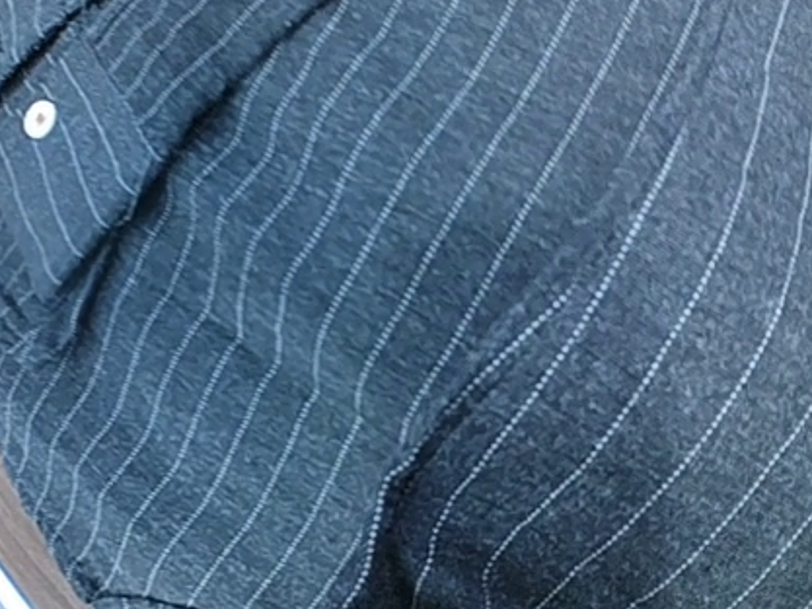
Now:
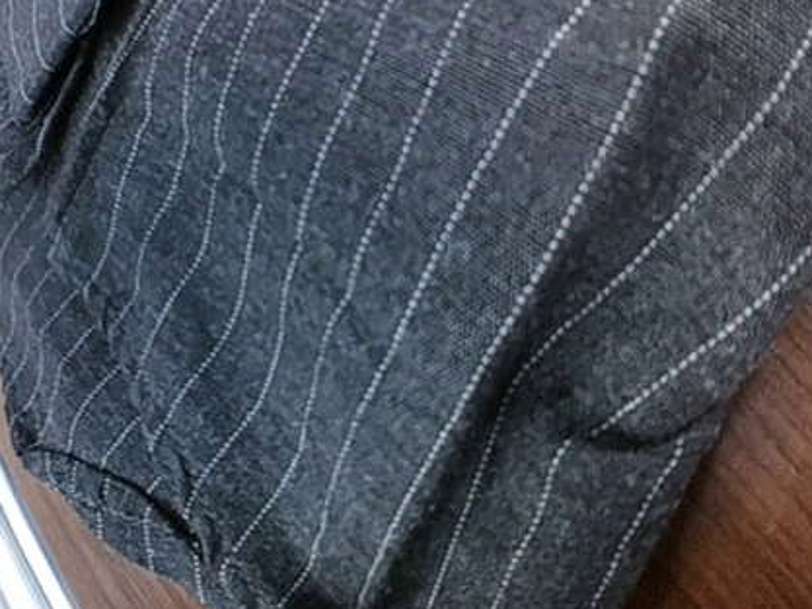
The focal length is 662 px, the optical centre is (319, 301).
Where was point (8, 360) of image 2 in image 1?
[46, 514]
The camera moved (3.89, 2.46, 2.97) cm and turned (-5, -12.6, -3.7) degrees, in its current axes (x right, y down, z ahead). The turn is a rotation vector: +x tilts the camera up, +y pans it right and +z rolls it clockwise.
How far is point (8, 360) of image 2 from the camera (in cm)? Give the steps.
Match in image 1: (46, 514)
Lens distortion: too large to triangulate
Depth ≈ 16.2 cm
